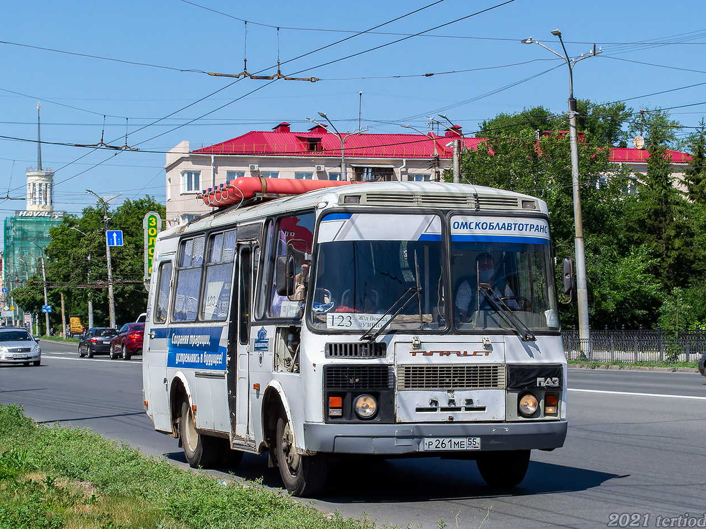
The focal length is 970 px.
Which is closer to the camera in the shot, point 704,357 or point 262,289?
point 262,289

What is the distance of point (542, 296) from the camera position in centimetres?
874

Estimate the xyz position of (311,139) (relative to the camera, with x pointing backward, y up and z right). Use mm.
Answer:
(-79899, 10329, -3389)

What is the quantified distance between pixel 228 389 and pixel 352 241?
8.19 feet

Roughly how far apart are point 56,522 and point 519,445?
3765mm

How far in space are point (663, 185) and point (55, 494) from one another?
186 feet

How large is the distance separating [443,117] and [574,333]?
981cm

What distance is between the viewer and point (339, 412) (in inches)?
312

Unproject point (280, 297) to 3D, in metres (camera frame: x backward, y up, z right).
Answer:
(-8.92, -0.30, -0.67)

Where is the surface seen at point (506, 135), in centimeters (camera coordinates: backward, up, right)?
(-5694, 757, 901)

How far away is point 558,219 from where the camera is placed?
48.2 m

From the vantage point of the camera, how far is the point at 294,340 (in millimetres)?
8558

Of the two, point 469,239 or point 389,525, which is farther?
point 469,239

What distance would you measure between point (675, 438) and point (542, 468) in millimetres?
2879

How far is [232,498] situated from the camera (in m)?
7.26

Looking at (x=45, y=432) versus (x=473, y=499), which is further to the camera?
(x=45, y=432)

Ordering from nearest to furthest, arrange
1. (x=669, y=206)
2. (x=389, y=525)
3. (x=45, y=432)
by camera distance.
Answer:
(x=389, y=525) < (x=45, y=432) < (x=669, y=206)

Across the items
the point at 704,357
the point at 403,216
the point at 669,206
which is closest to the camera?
the point at 403,216

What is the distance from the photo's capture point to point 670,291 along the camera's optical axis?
58.6 metres

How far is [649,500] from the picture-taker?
8171 mm

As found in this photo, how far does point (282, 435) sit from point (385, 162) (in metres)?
71.4

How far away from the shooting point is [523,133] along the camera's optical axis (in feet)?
180

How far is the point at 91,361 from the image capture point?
43.6 metres
